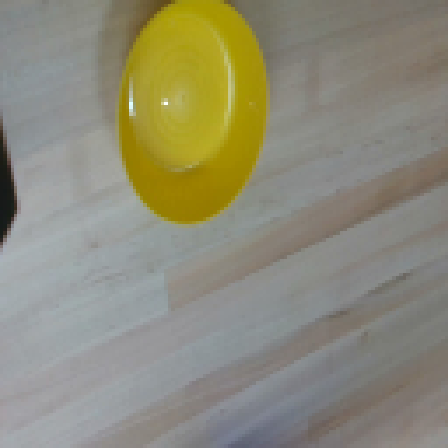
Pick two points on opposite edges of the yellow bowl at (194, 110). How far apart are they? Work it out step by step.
Physical span ≈ 11.5 cm
Edges: (120, 112), (264, 112)
Apparent span = 264 - 120 = 144 px
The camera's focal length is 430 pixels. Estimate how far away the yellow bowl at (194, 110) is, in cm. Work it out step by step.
Depth = focal length · physical span / apparent span = 430 · 11.5 / 144 = 34.3 cm
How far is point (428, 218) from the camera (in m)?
0.497
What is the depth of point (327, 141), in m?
0.416
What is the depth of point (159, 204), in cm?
34.1
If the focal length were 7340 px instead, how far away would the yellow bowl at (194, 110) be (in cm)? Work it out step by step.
Depth = focal length · physical span / apparent span = 7340 · 11.5 / 144 = 586.2 cm
